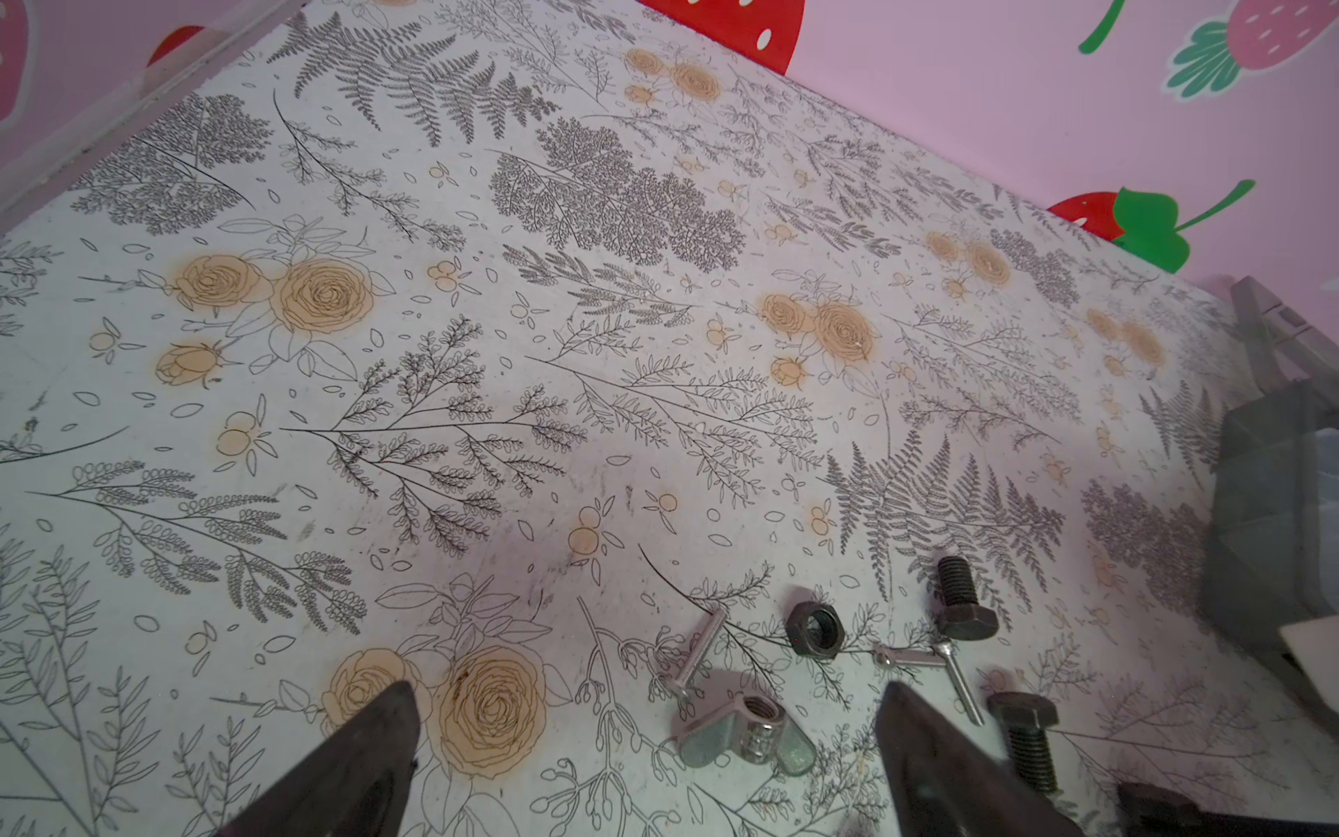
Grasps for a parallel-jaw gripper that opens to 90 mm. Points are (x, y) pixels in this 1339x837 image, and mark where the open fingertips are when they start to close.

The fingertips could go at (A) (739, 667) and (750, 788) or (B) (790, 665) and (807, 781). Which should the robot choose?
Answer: A

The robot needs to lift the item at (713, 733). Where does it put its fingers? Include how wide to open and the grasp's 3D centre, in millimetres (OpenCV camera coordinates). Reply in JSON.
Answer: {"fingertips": [[746, 658], [754, 798]], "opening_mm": 44, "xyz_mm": [37, 106, 183]}

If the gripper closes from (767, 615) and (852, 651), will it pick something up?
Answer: Yes

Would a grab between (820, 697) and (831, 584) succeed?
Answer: Yes

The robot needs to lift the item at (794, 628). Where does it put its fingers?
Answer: [[797, 577], [824, 696]]

